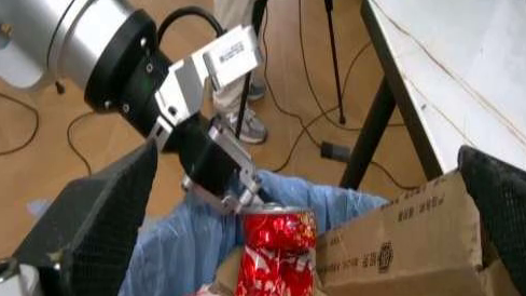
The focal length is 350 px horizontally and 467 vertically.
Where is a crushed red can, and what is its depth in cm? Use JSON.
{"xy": [276, 269], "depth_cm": 22.4}
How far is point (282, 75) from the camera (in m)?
1.850
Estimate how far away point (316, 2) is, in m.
2.429
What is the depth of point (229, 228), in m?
0.275
